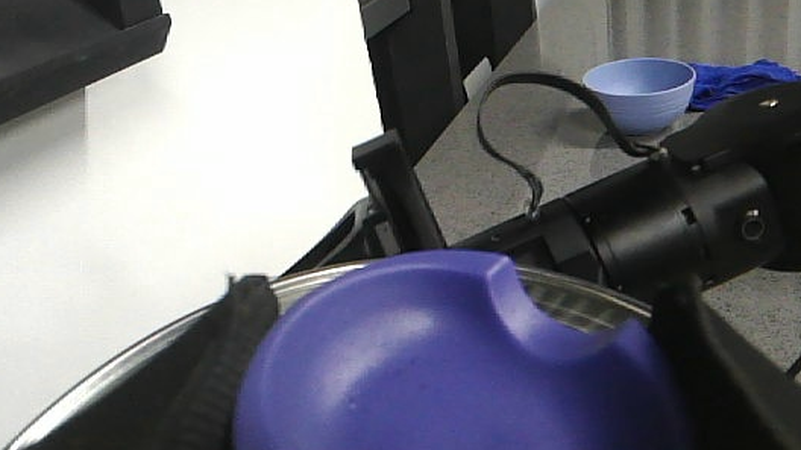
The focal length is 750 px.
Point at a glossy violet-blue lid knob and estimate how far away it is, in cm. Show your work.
Location: (461, 393)
Edge pixels: (243, 383), (671, 383)
Size in the image = 671 - 243 = 428 px
Physical size ≈ 4.9 cm
Distance from the camera = focal length · physical size / size in the image = 750 · 4.9 / 428 = 8.6 cm
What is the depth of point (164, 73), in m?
0.535
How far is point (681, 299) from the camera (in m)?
0.093
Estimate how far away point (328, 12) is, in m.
0.750
